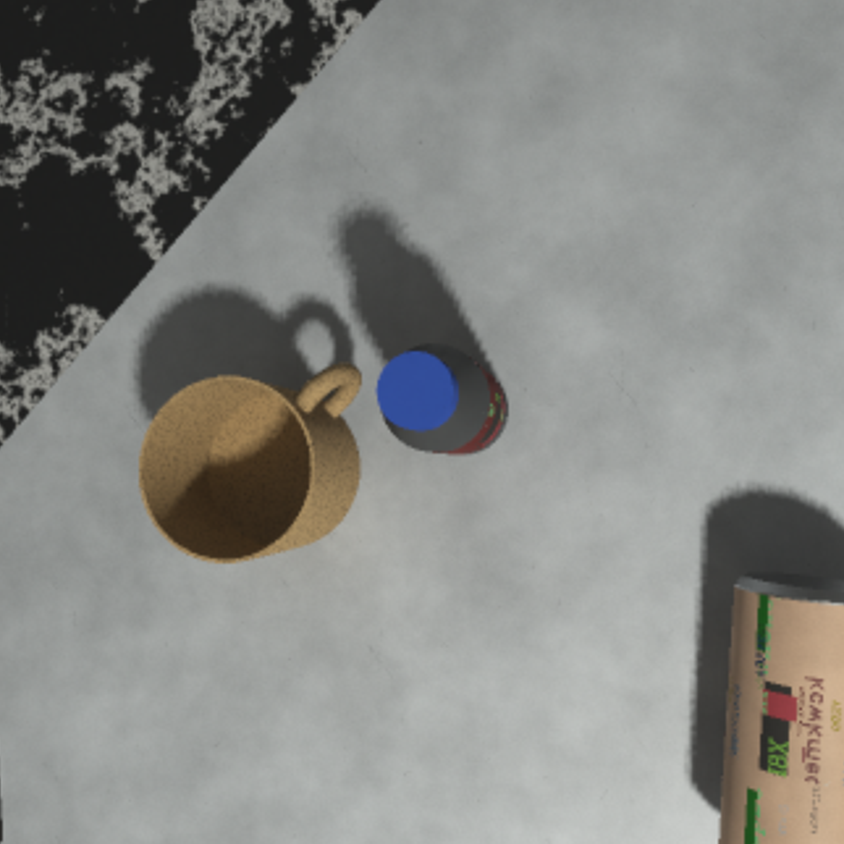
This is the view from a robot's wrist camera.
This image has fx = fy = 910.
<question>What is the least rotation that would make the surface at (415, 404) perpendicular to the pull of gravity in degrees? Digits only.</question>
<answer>0</answer>
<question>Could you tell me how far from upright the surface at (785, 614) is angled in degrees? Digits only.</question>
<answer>60</answer>
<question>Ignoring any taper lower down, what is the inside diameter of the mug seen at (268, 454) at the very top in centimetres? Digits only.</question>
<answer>7.9</answer>
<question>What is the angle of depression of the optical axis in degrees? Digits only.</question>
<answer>78</answer>
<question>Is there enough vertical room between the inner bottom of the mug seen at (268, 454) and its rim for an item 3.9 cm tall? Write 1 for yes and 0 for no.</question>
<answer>1</answer>
